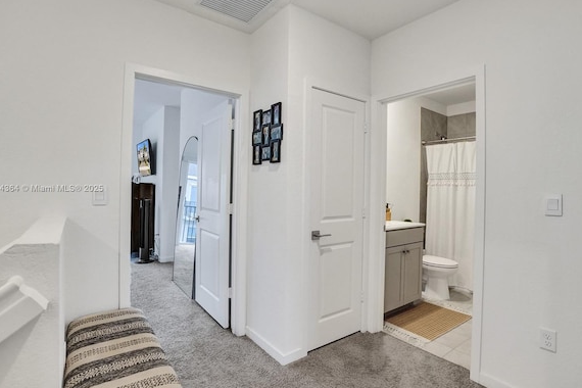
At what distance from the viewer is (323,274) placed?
98.7 inches

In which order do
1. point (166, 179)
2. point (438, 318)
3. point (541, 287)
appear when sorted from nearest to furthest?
1. point (541, 287)
2. point (438, 318)
3. point (166, 179)

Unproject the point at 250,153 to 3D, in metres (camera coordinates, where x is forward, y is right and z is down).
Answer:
(2.70, -0.34, -0.34)

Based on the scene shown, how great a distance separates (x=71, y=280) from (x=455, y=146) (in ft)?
13.4

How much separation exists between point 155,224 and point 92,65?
12.7 feet

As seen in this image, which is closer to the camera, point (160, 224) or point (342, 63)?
point (342, 63)

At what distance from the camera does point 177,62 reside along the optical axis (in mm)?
2365

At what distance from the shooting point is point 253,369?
2206 mm

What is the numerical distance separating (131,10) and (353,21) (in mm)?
1629

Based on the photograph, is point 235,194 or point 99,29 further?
point 235,194

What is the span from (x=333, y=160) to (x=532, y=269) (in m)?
1.47

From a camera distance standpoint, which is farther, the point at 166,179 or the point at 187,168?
the point at 166,179

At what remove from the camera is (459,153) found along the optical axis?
3908mm

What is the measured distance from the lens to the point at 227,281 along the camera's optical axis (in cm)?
279

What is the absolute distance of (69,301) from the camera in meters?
2.01

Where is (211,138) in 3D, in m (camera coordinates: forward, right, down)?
(3.15, -0.78, -0.55)

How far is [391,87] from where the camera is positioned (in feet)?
8.56

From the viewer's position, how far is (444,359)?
233 centimetres

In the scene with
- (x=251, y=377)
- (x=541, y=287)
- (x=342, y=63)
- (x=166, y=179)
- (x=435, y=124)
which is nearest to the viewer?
(x=541, y=287)

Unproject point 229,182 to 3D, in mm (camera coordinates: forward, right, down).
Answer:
(2795, -539, -104)

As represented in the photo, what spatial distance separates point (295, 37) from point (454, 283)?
3490 mm

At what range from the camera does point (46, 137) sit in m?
1.94

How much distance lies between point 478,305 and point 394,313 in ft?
4.15
